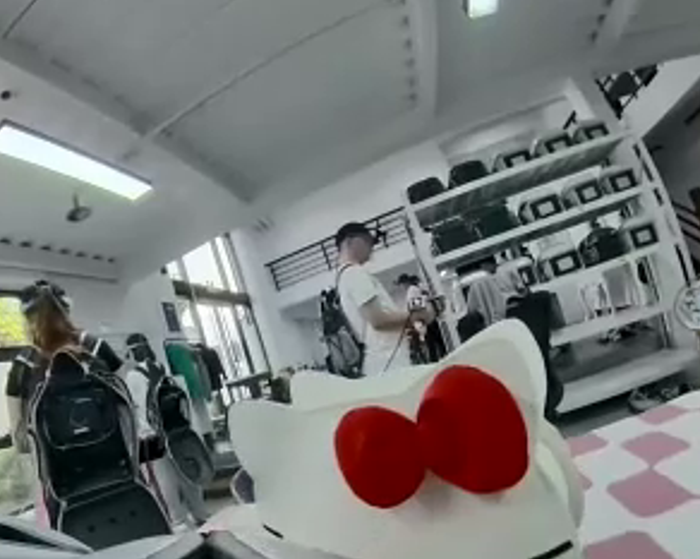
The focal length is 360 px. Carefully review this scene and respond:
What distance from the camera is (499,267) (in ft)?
9.748

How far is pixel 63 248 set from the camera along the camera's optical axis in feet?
10.032

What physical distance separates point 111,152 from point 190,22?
45.53 inches

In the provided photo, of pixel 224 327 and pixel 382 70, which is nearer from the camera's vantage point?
pixel 382 70

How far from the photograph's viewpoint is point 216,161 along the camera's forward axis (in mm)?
3116

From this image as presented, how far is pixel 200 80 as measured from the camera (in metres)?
2.195

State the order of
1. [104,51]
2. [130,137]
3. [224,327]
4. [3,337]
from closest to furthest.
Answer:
[104,51] < [130,137] < [3,337] < [224,327]

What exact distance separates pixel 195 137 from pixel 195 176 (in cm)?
31.4

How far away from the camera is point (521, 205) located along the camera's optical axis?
298.1cm

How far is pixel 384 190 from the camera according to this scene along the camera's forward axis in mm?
7887

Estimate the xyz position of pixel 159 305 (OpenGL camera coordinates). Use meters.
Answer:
(-2.653, -0.307, -4.640)

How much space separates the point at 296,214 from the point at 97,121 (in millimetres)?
5079

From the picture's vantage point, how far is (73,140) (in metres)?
1.986

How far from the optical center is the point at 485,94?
364.8 centimetres

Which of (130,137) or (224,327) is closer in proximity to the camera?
(130,137)

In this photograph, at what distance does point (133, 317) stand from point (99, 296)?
577mm

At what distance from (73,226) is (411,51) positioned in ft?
10.926

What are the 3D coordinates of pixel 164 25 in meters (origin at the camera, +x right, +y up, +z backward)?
(-0.875, 1.465, -1.690)

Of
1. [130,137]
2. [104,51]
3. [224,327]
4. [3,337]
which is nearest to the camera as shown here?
[104,51]

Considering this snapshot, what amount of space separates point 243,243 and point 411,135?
3.495m

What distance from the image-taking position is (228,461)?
3.510 m

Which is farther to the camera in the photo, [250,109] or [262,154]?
[262,154]

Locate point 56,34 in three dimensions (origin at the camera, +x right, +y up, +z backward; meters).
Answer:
(-1.318, 1.367, -1.327)
